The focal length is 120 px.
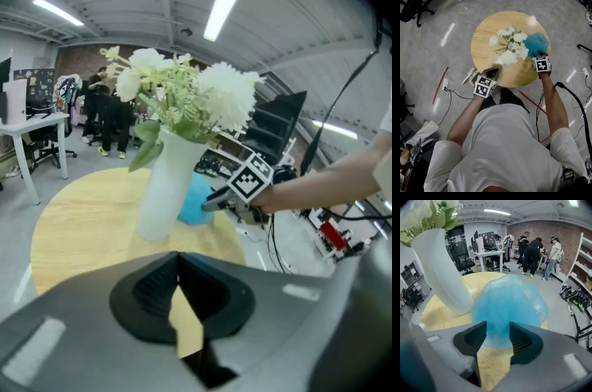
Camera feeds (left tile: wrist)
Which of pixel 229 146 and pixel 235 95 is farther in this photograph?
pixel 229 146

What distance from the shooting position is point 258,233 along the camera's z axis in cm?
184.9

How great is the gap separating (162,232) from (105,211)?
6.55 inches

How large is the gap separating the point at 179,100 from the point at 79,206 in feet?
1.09

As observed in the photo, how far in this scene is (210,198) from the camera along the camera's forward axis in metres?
0.37

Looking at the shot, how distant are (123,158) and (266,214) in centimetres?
218.9

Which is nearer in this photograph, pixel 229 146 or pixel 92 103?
pixel 92 103

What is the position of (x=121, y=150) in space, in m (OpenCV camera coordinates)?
(-1.230, -0.783, 1.698)

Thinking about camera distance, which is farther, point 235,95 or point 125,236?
point 125,236

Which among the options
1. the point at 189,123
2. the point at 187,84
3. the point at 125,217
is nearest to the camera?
the point at 187,84

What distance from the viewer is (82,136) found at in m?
1.59

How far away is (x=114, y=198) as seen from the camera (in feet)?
0.99

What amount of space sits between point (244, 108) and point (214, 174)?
9.518 ft

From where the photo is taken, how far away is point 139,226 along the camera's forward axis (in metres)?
0.24

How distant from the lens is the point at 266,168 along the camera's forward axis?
0.823 feet

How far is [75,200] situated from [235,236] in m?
0.51

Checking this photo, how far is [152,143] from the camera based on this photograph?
0.13m

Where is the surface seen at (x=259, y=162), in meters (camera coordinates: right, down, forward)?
(0.143, -0.071, 0.252)

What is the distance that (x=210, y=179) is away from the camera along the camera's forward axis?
8.941ft

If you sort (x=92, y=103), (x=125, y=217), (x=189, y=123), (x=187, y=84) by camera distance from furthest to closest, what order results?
(x=92, y=103)
(x=125, y=217)
(x=189, y=123)
(x=187, y=84)

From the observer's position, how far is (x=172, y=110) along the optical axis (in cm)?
11.1

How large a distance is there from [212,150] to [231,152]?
2.081ft

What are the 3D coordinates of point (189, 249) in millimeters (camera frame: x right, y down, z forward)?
(-14, 137, 292)
